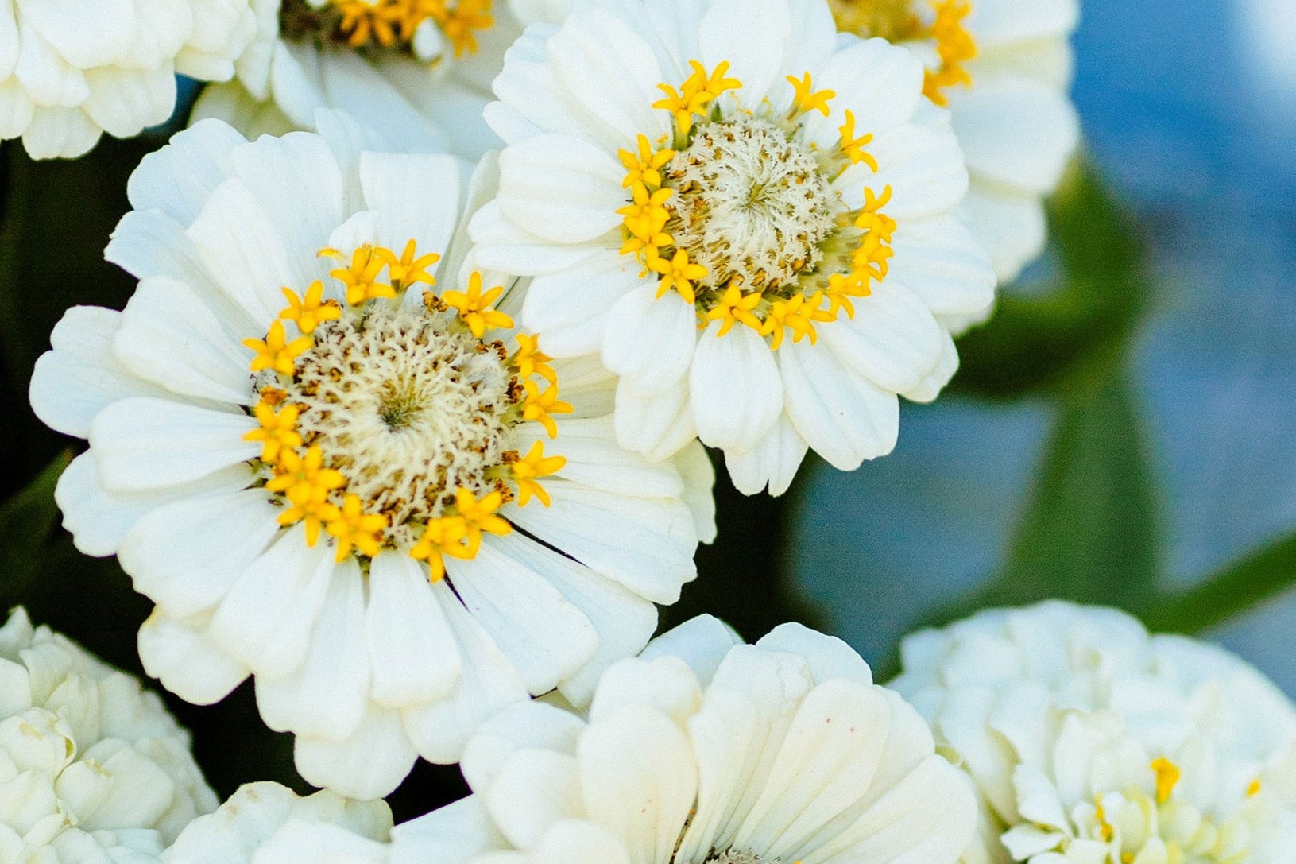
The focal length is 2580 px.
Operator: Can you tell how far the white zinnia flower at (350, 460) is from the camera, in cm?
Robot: 16.9
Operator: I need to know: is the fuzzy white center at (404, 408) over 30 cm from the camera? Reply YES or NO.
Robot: NO
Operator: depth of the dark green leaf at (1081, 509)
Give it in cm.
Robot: 24.0
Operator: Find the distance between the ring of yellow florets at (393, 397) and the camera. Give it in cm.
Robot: 17.1
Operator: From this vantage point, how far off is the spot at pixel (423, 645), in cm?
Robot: 16.3
